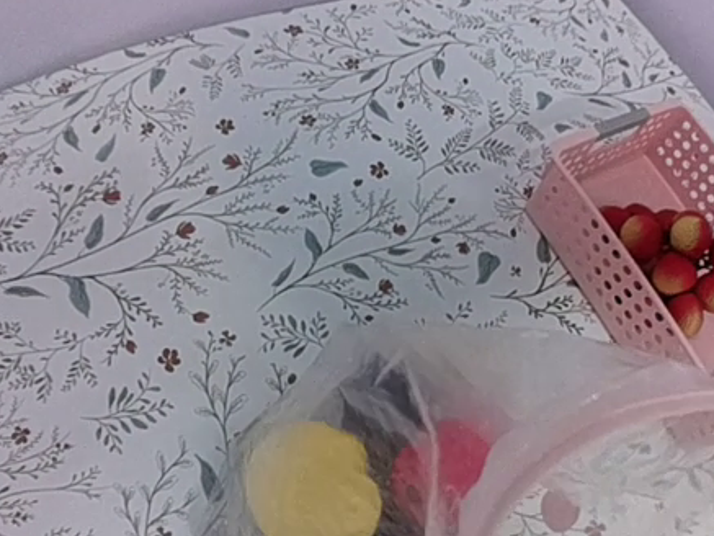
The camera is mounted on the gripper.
Operator: the depth at the surface at (275,424)?
A) 77.4 cm B) 37.7 cm
Robot: B
Operator: So is the surface at (664,203) further from the camera than 90 cm, would you say?
A) No B) Yes
Robot: A
Operator: Depth reading at the surface at (368,495)?
A) 80.2 cm B) 55.8 cm C) 27.0 cm D) 38.8 cm
Robot: C
Operator: Camera distance of the surface at (141,273)?
A) 41.0 cm B) 25.9 cm C) 16.3 cm D) 64.9 cm
Robot: A
Operator: distance camera the surface at (430,312)
A) 68.1 cm B) 43.2 cm
Robot: B
Operator: Where along the depth axis is the surface at (430,221), counting from the camera?
A) 92.3 cm B) 358.2 cm C) 46.9 cm D) 181.8 cm
Robot: C
Operator: Depth to the surface at (288,481), please.
A) 61.1 cm B) 27.3 cm C) 40.8 cm
Robot: B
Operator: Give me the direct distance from the surface at (275,424) to the surface at (288,481).
A) 10.6 cm B) 19.0 cm
Robot: A
